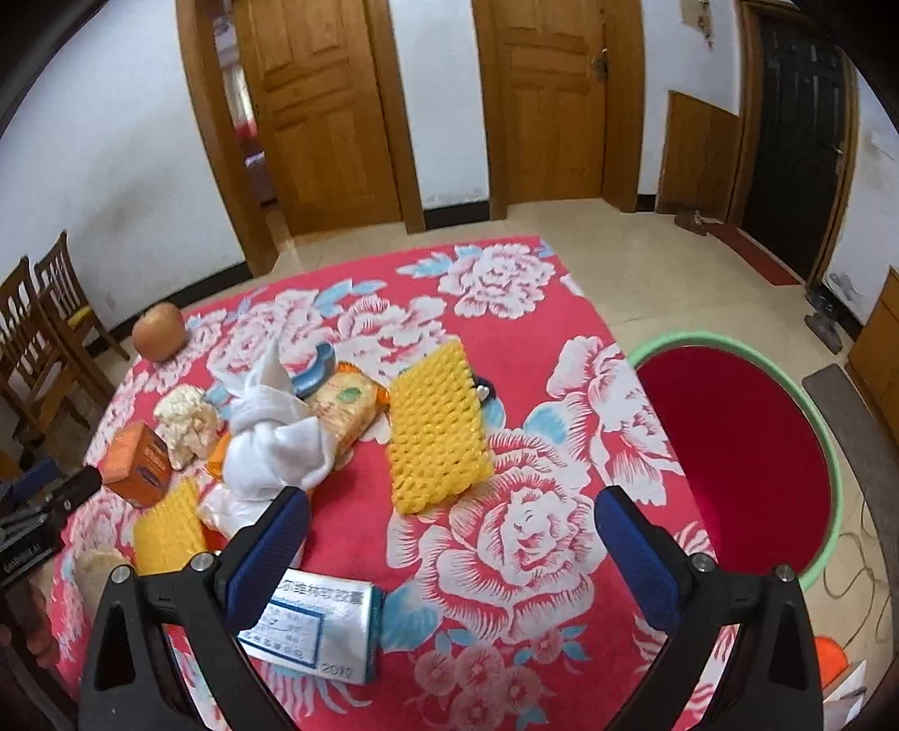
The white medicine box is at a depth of 12 centimeters.
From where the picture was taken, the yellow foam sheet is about 18 centimeters away.
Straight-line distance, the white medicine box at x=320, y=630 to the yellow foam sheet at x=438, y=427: 12 centimeters.
